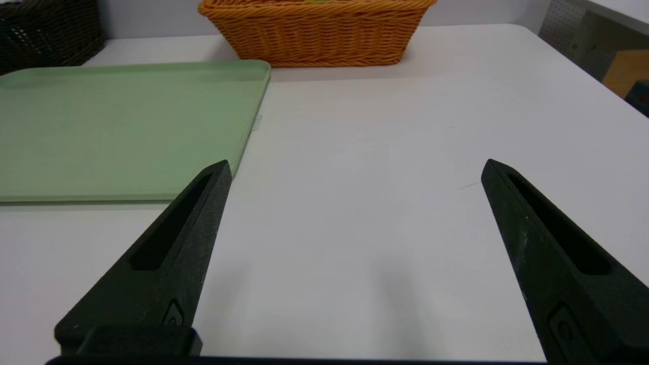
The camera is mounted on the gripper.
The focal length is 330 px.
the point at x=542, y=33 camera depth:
87 cm.
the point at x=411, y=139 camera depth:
32 cm.
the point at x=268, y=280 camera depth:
21 cm.
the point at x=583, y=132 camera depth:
31 cm.
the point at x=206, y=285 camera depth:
21 cm.
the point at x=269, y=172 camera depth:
29 cm.
